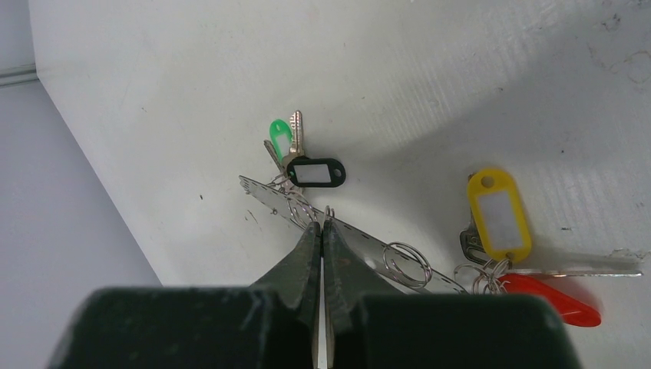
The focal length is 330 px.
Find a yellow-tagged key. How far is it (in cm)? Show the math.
Location: (494, 196)
Opposite edges: (484, 168), (513, 262)
Span in the image = sqrt((513 - 484)^2 + (262 - 168)^2) = 98 px
Actual span ≈ 5.2 cm
Depth = focal length * actual span / span in the image = 330 * 5.2 / 98 = 17.5 cm
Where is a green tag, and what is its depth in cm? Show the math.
Location: (279, 128)
Opposite edges: (274, 120), (288, 153)
Span in the image = sqrt((288 - 274)^2 + (153 - 120)^2) = 36 px
Actual span ≈ 2.7 cm
Depth = focal length * actual span / span in the image = 330 * 2.7 / 36 = 24.8 cm
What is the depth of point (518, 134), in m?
0.147
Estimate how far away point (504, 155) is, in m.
0.154
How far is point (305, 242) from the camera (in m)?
0.113
